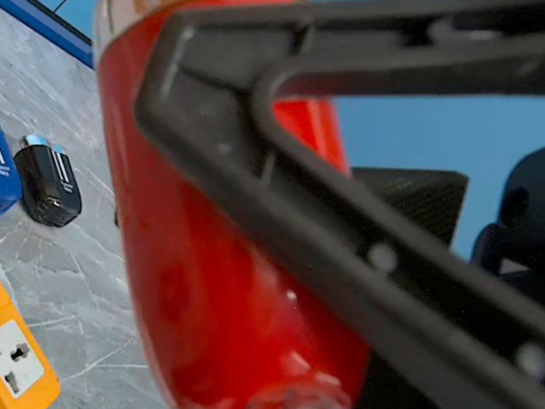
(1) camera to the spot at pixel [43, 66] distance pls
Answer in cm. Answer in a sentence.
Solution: Along the camera's viewing axis, the spot at pixel [43, 66] is 60.5 cm out.
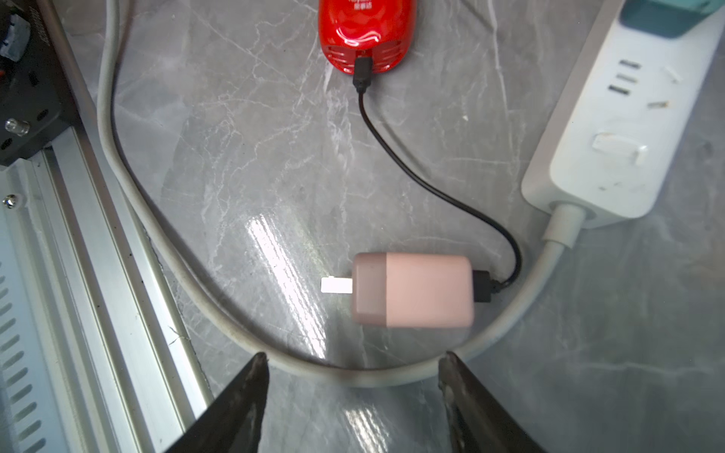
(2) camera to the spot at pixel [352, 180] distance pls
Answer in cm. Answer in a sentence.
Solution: Along the camera's viewing axis, the spot at pixel [352, 180] is 15.0 cm out.
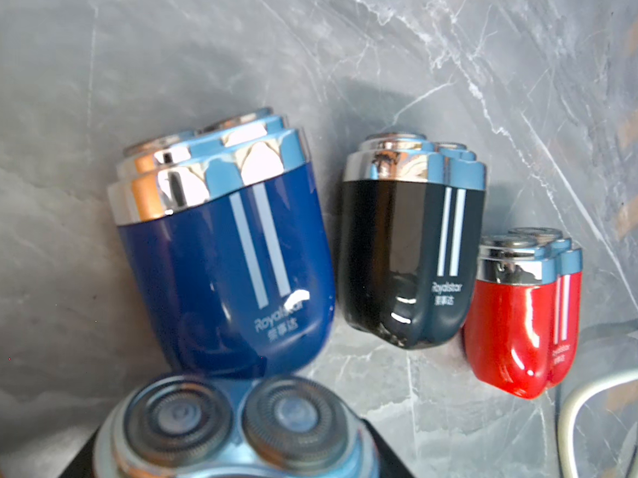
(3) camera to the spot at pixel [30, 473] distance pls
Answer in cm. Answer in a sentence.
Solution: Along the camera's viewing axis, the spot at pixel [30, 473] is 8.6 cm out.
